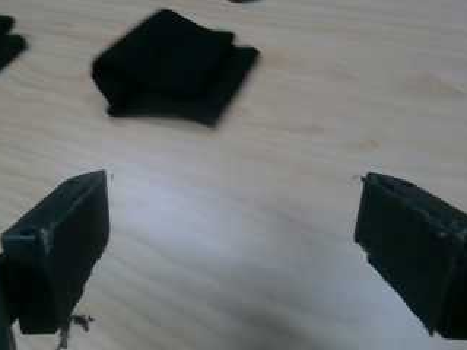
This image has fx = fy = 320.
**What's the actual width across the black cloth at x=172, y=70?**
It's about 93 mm across.

